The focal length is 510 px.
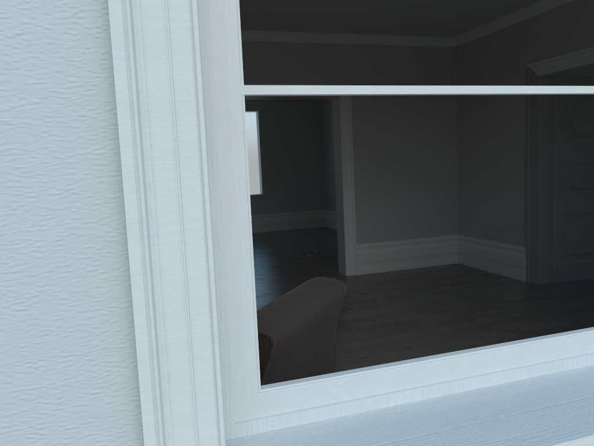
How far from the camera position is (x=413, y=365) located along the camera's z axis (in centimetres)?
115

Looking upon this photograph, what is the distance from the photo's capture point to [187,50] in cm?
80

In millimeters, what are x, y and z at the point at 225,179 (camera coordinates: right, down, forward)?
(-136, -77, 985)

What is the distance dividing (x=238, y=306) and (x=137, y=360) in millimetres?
241

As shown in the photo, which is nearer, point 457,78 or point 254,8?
point 254,8

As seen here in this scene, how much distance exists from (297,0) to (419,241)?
10.5 ft

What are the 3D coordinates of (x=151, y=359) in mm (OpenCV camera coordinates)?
(-227, 218, 802)

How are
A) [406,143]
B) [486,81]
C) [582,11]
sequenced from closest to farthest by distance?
[582,11] → [486,81] → [406,143]

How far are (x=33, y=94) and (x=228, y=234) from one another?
1.35ft

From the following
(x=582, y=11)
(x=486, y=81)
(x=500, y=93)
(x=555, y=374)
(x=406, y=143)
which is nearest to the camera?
(x=500, y=93)

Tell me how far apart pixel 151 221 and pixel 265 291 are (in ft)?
15.5

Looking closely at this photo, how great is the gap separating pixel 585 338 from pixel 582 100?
4.66 meters

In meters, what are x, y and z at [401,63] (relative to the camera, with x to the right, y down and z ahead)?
(1.23, -1.83, 6.03)

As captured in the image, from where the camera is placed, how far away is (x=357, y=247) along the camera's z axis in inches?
238

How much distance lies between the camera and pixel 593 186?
526 centimetres

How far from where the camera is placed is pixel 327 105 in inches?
409

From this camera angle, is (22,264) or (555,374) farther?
(555,374)

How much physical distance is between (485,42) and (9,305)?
5947 mm

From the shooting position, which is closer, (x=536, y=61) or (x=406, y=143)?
(x=536, y=61)

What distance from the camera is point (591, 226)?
529 centimetres

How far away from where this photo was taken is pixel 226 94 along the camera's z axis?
3.19 feet

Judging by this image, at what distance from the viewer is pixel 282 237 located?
9.51 metres

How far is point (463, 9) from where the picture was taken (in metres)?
4.97
